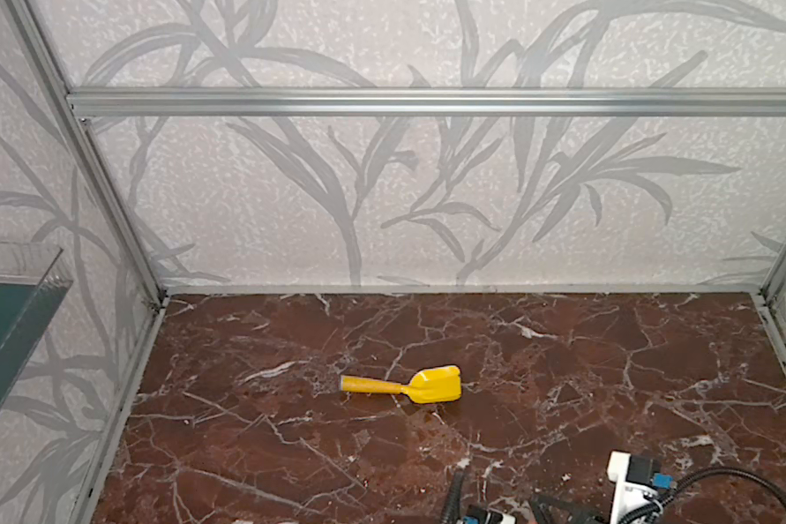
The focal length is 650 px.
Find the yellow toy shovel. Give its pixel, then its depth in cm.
(435, 384), 109.9 cm
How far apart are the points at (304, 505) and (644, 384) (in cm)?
59.5
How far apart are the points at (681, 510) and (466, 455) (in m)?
0.328
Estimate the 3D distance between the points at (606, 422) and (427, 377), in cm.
30.3
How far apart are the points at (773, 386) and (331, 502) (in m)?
0.754
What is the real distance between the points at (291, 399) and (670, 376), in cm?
64.5
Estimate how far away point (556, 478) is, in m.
0.989
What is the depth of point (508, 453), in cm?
101.7
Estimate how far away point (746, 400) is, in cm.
108.2
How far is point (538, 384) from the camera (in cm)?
110.4
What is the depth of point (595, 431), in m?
1.047
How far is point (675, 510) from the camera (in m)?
0.960
